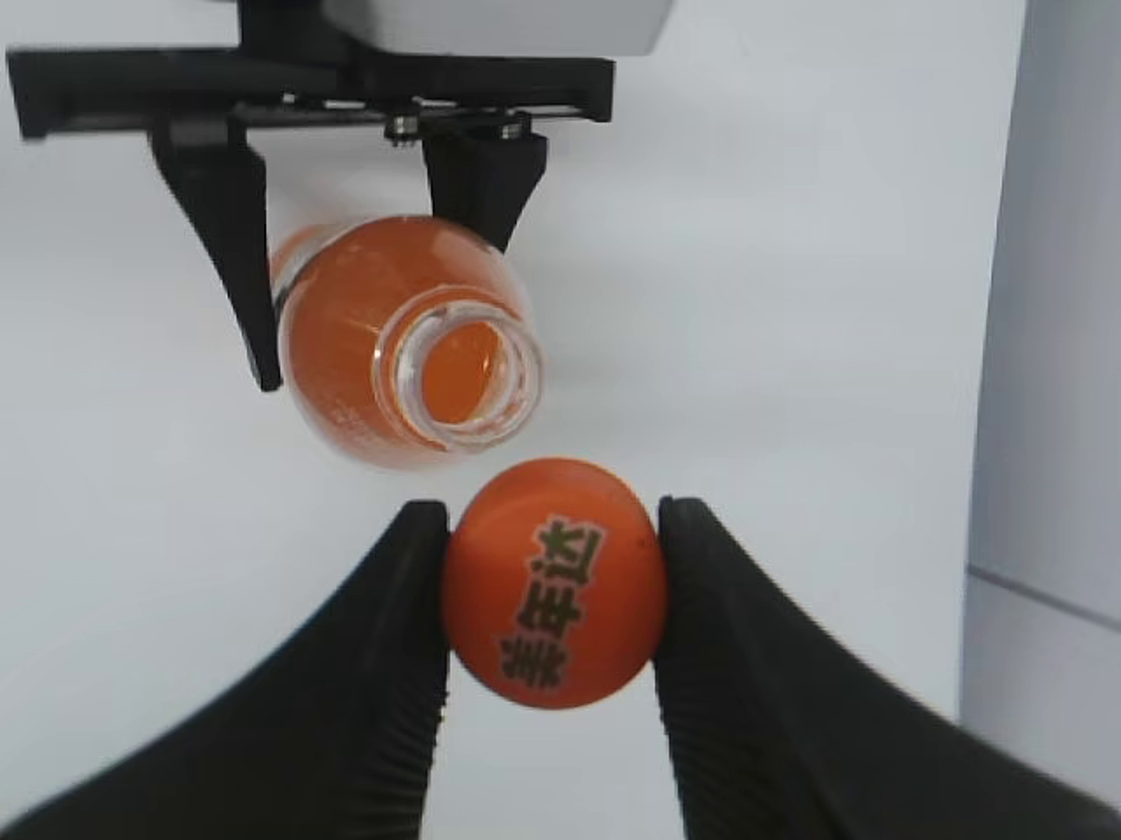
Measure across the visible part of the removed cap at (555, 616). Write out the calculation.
Actual size ≈ 3.1 cm
Edges: (555, 457), (555, 709)
Apparent size = 709 − 457 = 252 px
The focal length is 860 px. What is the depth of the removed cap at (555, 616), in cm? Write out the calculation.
Distance = focal length × actual size ÷ apparent size = 860 × 3.1 ÷ 252 = 10.6 cm
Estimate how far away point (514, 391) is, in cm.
16.0
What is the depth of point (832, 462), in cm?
46.5
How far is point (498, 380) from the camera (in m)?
0.159
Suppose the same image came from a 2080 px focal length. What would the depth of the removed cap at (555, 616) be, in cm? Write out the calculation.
Distance = focal length × actual size ÷ apparent size = 2080 × 3.1 ÷ 252 = 25.6 cm
